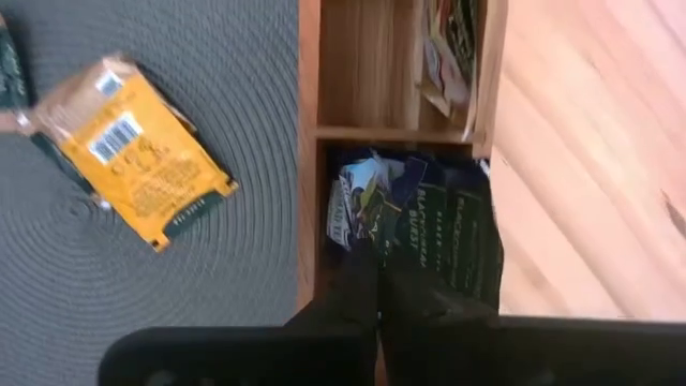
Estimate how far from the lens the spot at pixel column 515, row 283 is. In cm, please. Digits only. 19.9
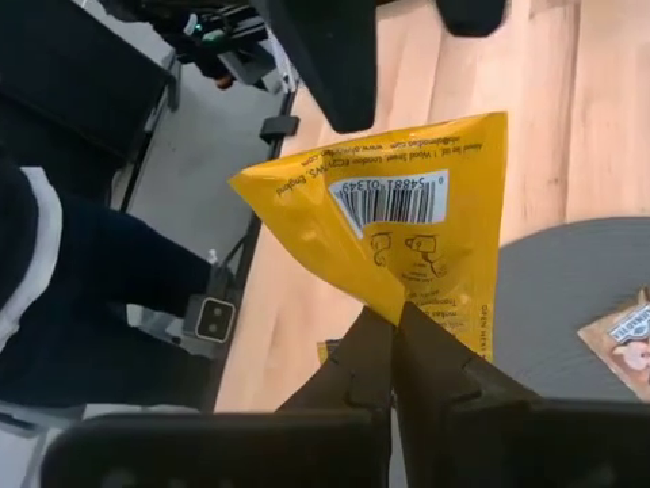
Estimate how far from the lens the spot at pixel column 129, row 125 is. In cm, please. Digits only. 229.6
